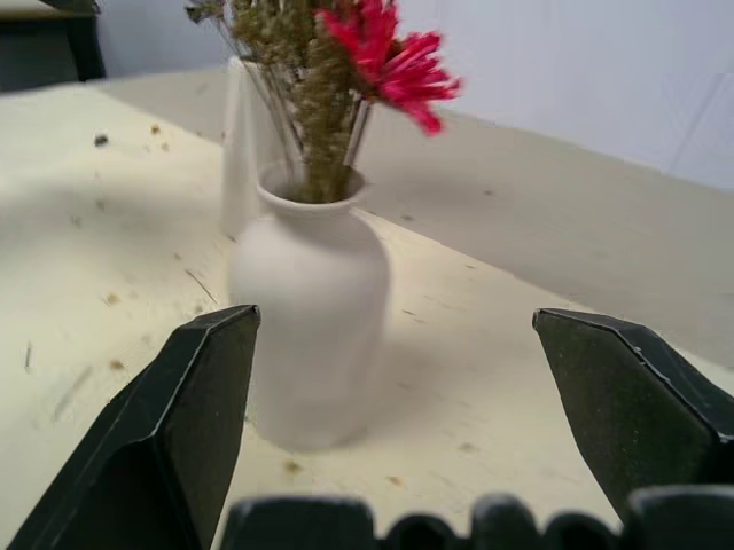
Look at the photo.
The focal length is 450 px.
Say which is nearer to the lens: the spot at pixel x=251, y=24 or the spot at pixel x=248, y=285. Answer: spot at pixel x=251, y=24
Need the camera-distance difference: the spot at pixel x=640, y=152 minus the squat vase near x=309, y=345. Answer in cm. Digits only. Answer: 43.1
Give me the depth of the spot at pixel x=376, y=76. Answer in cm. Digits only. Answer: 14.3
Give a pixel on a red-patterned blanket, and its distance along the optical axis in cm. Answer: No red-patterned blanket visible.
